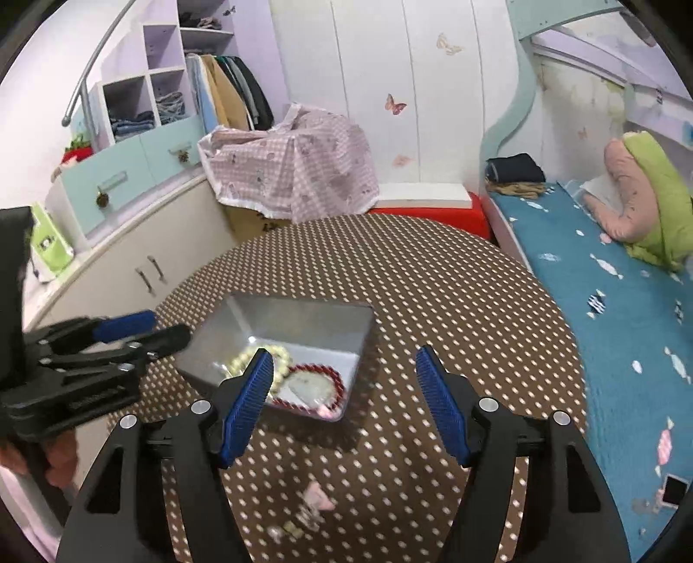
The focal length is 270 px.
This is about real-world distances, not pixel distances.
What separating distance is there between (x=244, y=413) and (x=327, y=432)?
0.306 ft

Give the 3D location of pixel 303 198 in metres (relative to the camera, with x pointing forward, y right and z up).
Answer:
(0.929, -0.135, 0.324)

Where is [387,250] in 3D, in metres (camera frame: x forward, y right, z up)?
(0.380, 0.067, 0.054)

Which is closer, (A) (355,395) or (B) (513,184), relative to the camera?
(A) (355,395)

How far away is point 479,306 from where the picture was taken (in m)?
0.266

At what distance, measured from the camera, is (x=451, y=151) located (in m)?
1.356

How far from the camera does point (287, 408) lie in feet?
0.468

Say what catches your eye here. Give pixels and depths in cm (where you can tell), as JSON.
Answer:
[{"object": "red bracelet", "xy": [338, 377]}, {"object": "blue-sheeted bed", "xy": [607, 303]}, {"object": "pink trinket", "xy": [316, 498], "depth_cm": 14.5}]

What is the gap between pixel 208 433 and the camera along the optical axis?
64mm

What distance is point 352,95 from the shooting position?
1269mm

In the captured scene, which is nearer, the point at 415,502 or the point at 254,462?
the point at 415,502

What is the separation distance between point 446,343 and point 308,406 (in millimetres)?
140

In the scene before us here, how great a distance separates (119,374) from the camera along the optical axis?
8.9 centimetres

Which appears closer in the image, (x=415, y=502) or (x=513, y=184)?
(x=415, y=502)

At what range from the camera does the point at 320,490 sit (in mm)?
152

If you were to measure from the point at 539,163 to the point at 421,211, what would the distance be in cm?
89.3

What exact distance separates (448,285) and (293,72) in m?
1.636

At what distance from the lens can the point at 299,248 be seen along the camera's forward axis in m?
0.428
